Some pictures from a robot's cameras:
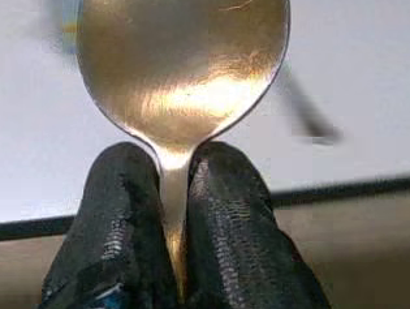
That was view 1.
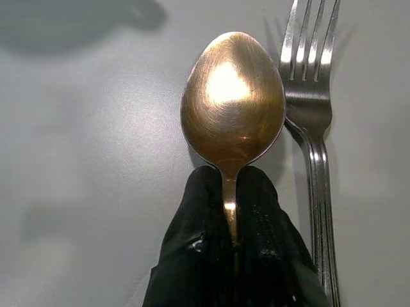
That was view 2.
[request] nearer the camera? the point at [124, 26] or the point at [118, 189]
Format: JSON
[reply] {"result": "point at [118, 189]"}
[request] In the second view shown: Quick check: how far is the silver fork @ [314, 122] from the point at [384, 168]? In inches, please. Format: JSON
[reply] {"result_in": 1.4}
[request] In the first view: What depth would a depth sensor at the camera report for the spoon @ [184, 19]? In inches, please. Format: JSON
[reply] {"result_in": 4.5}
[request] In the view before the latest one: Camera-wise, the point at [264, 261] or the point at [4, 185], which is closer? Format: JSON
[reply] {"result": "point at [264, 261]"}
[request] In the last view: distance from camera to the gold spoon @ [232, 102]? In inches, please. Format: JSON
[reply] {"result_in": 4.1}
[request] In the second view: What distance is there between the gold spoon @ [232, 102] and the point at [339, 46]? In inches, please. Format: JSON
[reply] {"result_in": 2.9}
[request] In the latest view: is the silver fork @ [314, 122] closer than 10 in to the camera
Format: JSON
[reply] {"result": true}
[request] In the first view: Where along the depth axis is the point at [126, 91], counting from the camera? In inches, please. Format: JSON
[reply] {"result_in": 4.5}
